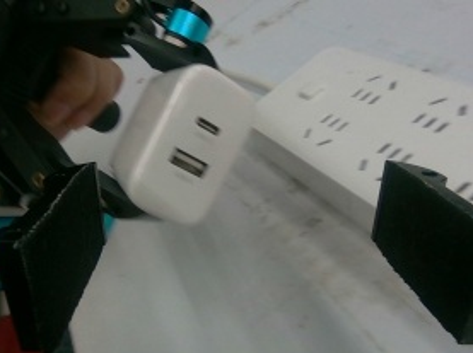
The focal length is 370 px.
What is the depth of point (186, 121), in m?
0.115
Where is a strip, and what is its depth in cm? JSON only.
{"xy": [437, 128], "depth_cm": 18.3}
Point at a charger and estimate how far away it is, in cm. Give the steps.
Position in the image: (185, 145)
Endpoints: (145, 210), (218, 71)
Apparent span = √((218 - 145)² + (210 - 71)²) = 157 px
Real span ≈ 4.9 cm
Depth = focal length · real span / apparent span = 370 · 4.9 / 157 = 11.5 cm
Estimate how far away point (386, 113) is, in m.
0.203
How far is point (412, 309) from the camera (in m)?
0.166
